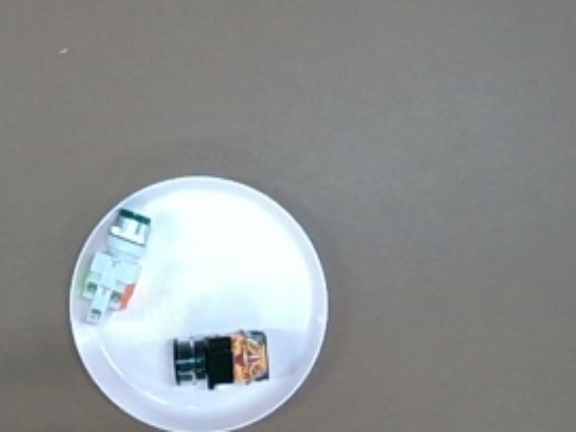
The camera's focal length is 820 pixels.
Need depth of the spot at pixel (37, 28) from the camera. Somewhere near 60.0 cm.
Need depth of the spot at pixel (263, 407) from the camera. Somewhere near 58.5 cm.
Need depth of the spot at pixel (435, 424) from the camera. Somewhere near 60.7 cm.
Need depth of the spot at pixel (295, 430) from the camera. Somewhere near 60.1 cm.
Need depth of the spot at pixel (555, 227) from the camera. Somewhere near 61.7 cm.
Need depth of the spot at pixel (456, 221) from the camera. Somewhere near 61.3 cm.
